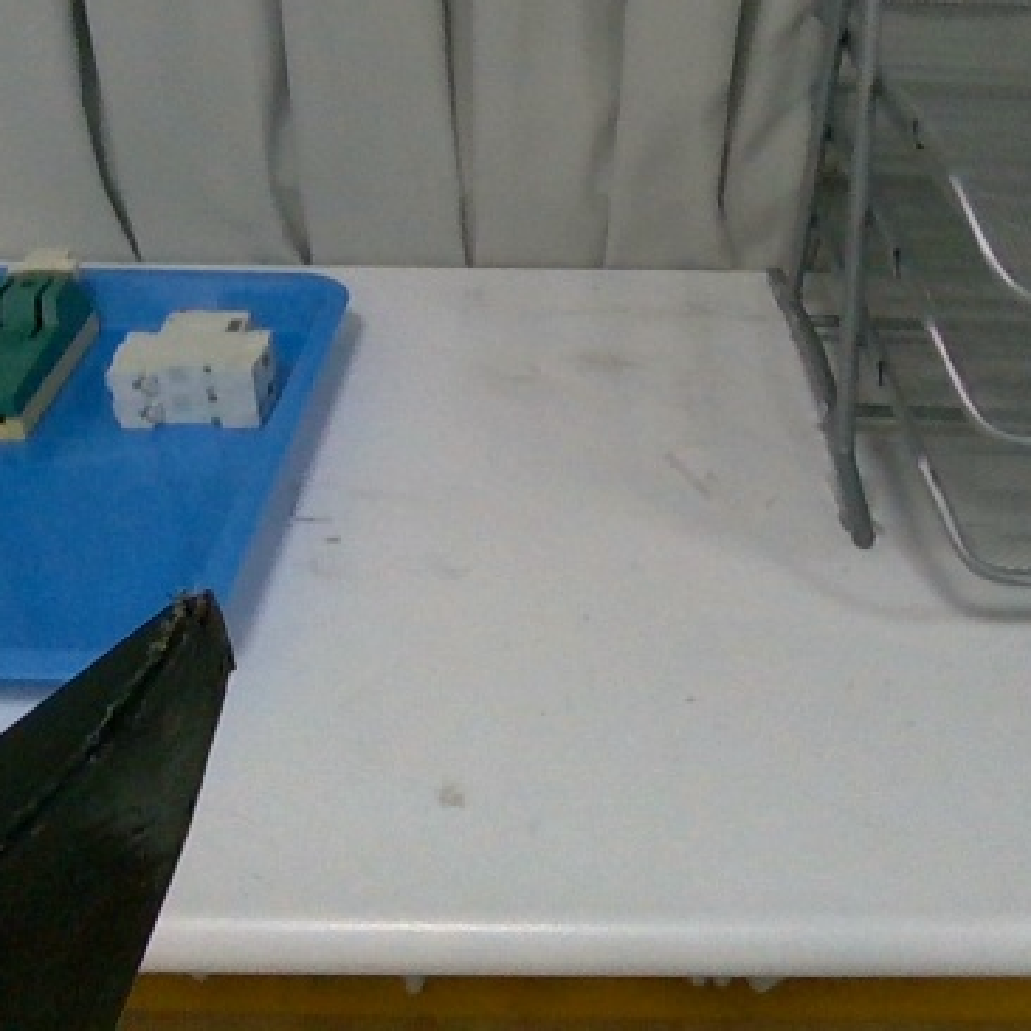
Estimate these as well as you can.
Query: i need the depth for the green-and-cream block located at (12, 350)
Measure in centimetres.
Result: 60.7 centimetres
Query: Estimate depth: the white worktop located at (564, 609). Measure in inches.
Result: 19.1 inches
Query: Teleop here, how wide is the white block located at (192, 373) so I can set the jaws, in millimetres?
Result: 84 millimetres
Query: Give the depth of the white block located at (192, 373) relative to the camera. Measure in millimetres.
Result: 583 millimetres
